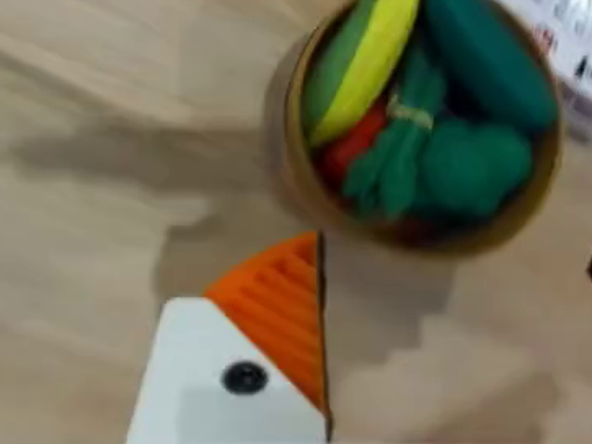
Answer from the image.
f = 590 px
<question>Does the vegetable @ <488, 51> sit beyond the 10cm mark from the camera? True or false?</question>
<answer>true</answer>
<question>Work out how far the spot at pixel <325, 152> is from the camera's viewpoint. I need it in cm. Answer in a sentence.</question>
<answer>The z-distance from the camera to the spot at pixel <325, 152> is 29.4cm.</answer>
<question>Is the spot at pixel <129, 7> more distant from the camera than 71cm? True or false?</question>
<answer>false</answer>
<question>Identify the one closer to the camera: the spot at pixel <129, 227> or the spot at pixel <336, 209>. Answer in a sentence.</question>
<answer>Out of the spot at pixel <129, 227> and the spot at pixel <336, 209>, closest to the camera is the spot at pixel <336, 209>.</answer>
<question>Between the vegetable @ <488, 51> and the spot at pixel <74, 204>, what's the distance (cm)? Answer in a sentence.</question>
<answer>From the vegetable @ <488, 51> to the spot at pixel <74, 204> it is 22.8cm.</answer>
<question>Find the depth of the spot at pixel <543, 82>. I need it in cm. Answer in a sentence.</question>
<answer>The z-distance from the camera to the spot at pixel <543, 82> is 29.2cm.</answer>
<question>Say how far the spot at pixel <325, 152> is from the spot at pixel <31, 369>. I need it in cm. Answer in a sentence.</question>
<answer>The vector from the spot at pixel <325, 152> to the spot at pixel <31, 369> has a length of 19.7cm.</answer>
